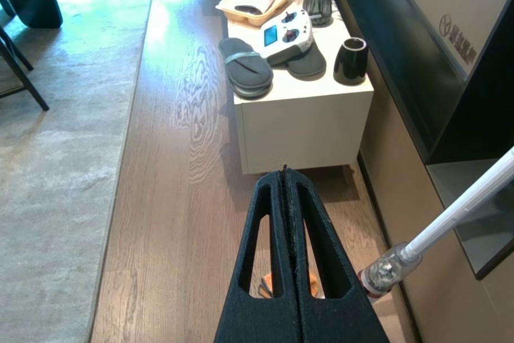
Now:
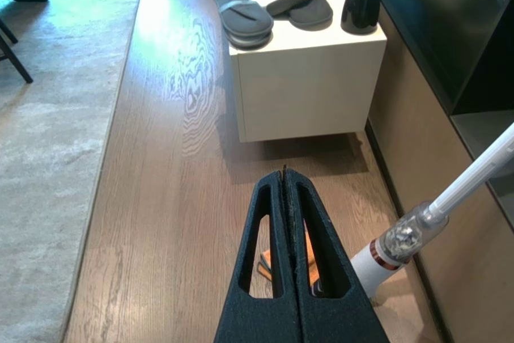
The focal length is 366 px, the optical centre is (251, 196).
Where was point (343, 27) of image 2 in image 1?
[335, 77]
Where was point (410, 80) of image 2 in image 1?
[394, 124]
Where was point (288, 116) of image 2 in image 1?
[286, 152]
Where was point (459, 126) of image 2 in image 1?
[434, 175]
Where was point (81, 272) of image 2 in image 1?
[100, 293]
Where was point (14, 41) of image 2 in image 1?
[30, 68]
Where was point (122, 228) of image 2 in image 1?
[136, 253]
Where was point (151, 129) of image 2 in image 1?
[160, 157]
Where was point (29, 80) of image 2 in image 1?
[45, 108]
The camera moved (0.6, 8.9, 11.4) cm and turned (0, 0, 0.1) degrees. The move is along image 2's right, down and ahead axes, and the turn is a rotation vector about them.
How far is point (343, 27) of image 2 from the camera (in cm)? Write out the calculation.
Match in image 1: (335, 77)
Lens distortion: small
Without the rotation = (335, 77) rotated by (0, 0, -0.1) degrees = (335, 77)
Parallax in y = 77 - 27 = 50 px
Pixels from centre = 77 - 196 = -119 px
Depth = (focal length * move down - pixels from centre * move ahead) / parallax = (366 * 8.9 - (-119) * 11.4) / 50 = (3257.4 - (-1356.6)) / 50 = 4614 / 50 = 92.3 cm
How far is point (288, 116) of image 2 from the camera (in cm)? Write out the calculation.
Match in image 1: (286, 152)
Lens distortion: small
Without the rotation = (286, 152) rotated by (0, 0, -0.1) degrees = (286, 152)
Parallax in y = 152 - 116 = 36 px
Pixels from centre = 152 - 196 = -44 px
Depth = (focal length * move down - pixels from centre * move ahead) / parallax = (366 * 8.9 - (-44) * 11.4) / 36 = (3257.4 - (-501.6)) / 36 = 3759 / 36 = 104.4 cm
